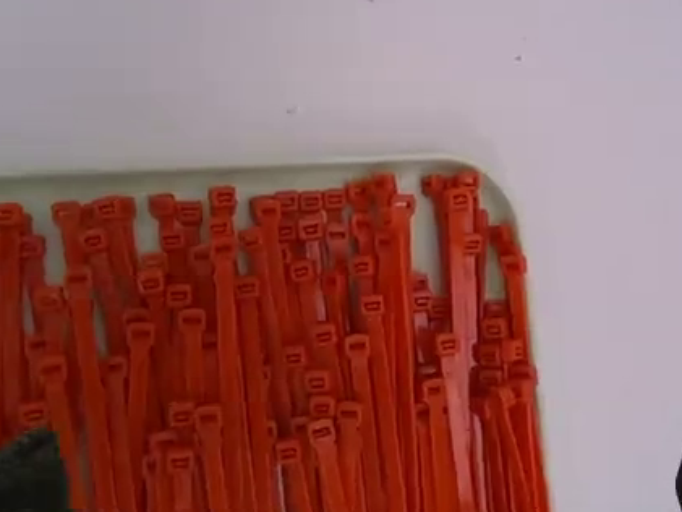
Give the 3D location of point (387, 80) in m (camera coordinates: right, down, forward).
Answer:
(0.020, -0.075, 0.267)

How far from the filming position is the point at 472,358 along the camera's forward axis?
0.821 feet

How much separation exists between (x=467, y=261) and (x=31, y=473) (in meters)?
0.191

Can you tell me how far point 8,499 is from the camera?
83mm

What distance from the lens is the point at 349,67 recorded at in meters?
0.265

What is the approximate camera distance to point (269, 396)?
0.237 meters

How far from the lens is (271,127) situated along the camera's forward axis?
0.256 metres

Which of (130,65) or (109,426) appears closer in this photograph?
(109,426)

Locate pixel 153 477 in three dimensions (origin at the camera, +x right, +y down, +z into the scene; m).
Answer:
(-0.065, 0.076, 0.225)

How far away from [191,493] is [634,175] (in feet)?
0.755

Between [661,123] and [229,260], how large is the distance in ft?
0.692

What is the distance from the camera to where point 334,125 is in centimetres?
26.1

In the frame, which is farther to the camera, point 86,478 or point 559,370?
point 559,370

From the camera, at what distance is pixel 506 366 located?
245 millimetres

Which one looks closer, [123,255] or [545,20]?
[123,255]

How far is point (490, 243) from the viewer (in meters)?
0.263

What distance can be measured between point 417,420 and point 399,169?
0.098 metres
